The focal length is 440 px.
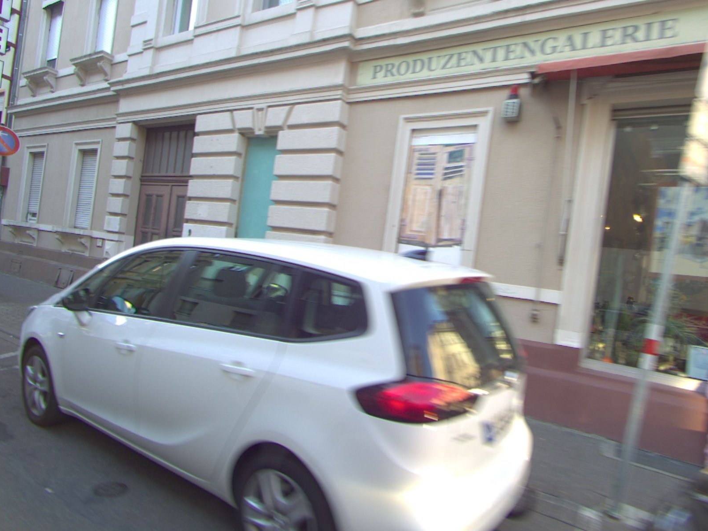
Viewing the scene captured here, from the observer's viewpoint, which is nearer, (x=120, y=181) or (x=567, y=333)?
(x=567, y=333)

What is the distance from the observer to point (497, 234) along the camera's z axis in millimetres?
5432

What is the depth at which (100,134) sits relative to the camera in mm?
11230

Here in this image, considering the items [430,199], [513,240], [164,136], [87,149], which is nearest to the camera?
[513,240]

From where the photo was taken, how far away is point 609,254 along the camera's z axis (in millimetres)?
5246

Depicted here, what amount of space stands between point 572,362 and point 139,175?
31.8ft

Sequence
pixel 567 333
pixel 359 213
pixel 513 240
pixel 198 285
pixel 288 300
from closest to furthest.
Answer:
pixel 288 300, pixel 198 285, pixel 567 333, pixel 513 240, pixel 359 213

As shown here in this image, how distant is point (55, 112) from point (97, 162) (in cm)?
283

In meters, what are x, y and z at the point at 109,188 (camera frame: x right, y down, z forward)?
(-5.66, -1.72, 10.58)

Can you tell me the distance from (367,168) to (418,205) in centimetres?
104

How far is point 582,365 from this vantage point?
16.4ft

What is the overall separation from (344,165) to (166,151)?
5.60 metres

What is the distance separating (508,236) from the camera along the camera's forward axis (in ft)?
17.6

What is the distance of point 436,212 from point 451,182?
436mm

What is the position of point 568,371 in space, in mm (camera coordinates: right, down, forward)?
(2444, 1162, 4799)

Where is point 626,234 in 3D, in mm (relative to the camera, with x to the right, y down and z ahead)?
(8304, -919, 12796)

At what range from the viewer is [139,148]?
10311 millimetres

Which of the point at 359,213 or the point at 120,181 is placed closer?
the point at 359,213

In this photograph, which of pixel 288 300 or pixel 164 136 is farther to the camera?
pixel 164 136

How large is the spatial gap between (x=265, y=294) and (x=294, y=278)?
0.60ft

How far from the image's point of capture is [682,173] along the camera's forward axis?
8.43 ft

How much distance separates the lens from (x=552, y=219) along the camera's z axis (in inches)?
200

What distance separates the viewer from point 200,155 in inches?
342
